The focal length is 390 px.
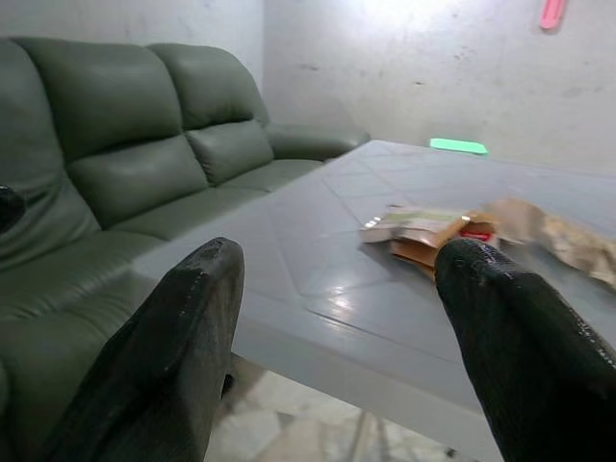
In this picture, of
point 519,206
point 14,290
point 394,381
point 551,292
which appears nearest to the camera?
point 551,292

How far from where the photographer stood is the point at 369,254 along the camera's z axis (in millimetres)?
419

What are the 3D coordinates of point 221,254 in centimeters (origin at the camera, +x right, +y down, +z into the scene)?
(-1.9, 0.6, 9.0)

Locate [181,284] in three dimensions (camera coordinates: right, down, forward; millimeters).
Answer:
(-23, 11, 73)

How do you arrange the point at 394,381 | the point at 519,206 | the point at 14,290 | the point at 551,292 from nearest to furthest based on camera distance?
the point at 551,292 → the point at 394,381 → the point at 519,206 → the point at 14,290

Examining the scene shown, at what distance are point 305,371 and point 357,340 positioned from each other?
4.5 centimetres

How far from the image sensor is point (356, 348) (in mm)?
281

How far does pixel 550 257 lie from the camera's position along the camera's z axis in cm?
41.7

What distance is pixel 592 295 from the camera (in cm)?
35.7

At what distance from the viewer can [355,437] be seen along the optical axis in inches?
39.65

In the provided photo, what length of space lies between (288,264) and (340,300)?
0.076m

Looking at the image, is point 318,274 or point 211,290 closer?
point 211,290

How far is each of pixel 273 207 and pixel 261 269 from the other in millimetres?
172

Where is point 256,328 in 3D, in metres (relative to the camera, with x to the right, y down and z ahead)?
(-0.038, 0.079, 0.305)

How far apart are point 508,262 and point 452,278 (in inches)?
0.55

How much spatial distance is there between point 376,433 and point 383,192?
0.729 m

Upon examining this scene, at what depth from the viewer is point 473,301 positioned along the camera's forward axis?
82 millimetres

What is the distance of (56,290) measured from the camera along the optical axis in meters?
0.877

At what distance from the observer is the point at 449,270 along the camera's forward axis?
0.095 meters

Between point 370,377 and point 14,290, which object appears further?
point 14,290

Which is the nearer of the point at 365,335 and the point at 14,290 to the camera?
the point at 365,335

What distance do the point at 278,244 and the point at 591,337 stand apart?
0.376 metres

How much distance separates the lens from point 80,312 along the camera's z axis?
31.99 inches
